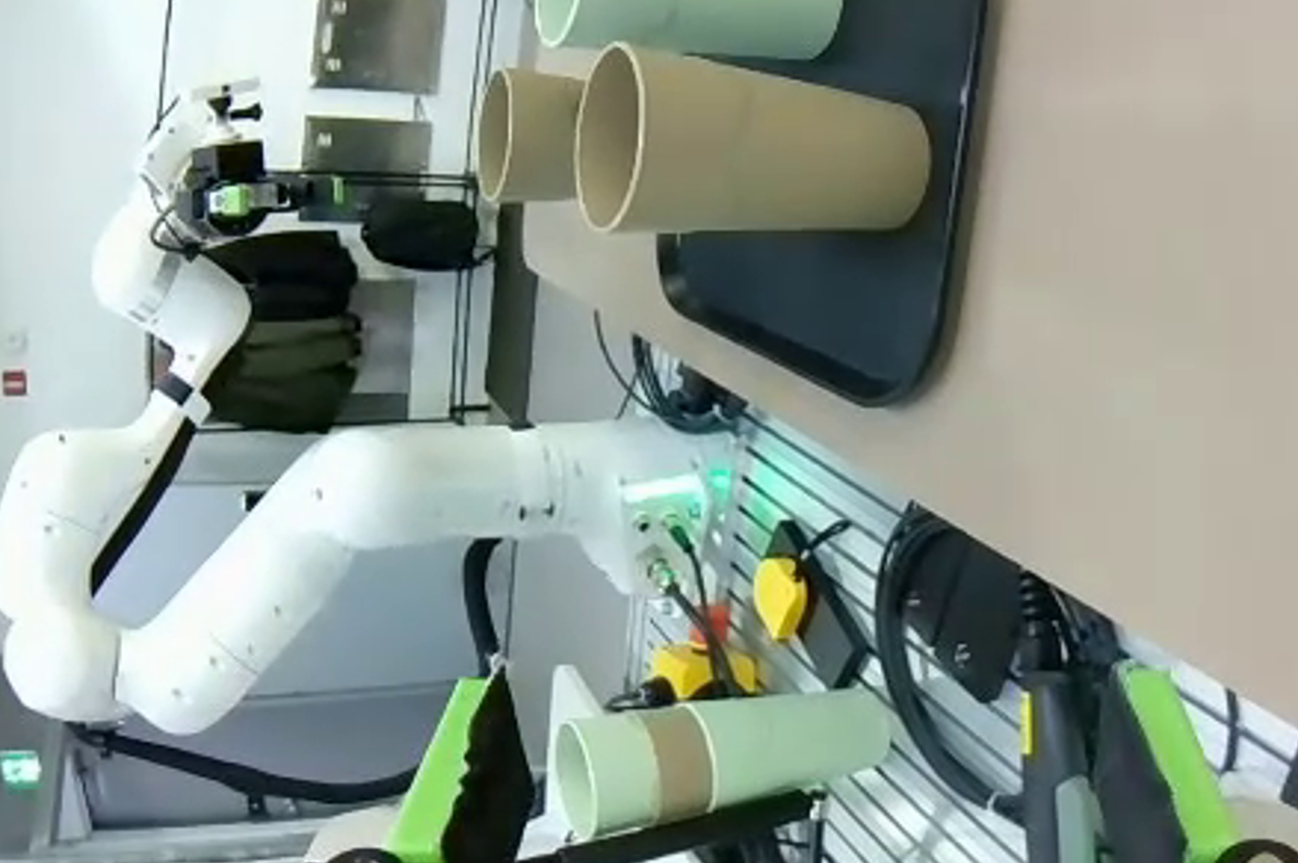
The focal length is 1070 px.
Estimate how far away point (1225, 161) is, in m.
0.366
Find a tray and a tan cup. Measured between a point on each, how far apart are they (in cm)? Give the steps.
Tray: at (847, 308), depth: about 58.9 cm
Tan cup: at (690, 146), depth: about 44.3 cm
Difference across the image: about 9.4 cm
Depth difference = 58.9 - 44.3 = 14.6 cm
Distance = sqrt(difference across the image^2 + depth difference^2) = sqrt(9.4^2 + 14.6^2) = 17.4 cm
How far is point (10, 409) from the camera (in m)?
3.575
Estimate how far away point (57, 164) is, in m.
3.452
